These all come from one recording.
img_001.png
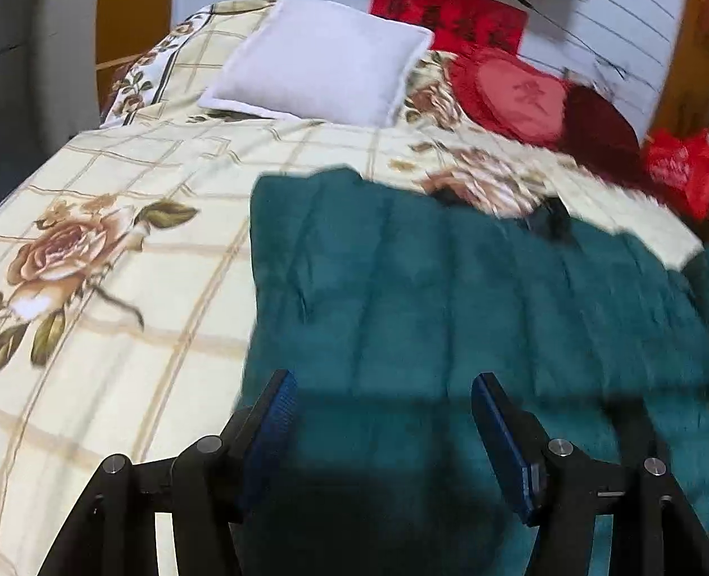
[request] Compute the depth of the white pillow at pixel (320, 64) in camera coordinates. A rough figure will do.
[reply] 59cm
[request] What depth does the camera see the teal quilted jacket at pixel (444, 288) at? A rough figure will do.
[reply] 20cm
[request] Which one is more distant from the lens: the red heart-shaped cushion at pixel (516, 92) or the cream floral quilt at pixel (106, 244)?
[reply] The red heart-shaped cushion
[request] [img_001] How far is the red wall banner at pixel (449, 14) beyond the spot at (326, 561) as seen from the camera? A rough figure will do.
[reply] 68cm
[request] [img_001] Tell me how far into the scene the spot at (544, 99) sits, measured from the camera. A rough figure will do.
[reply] 83cm
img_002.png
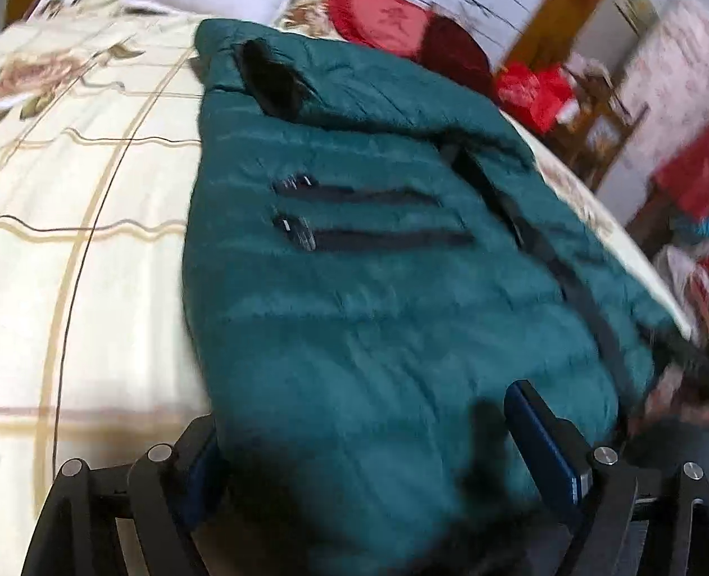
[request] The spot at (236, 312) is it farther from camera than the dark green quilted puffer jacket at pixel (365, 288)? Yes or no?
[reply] No
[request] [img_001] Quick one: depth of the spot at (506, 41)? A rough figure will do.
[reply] 82cm
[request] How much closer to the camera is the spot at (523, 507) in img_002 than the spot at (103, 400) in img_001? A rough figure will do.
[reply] 7cm
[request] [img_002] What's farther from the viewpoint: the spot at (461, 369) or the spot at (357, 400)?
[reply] The spot at (461, 369)
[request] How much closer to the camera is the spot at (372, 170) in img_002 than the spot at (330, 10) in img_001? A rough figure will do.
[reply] 39cm
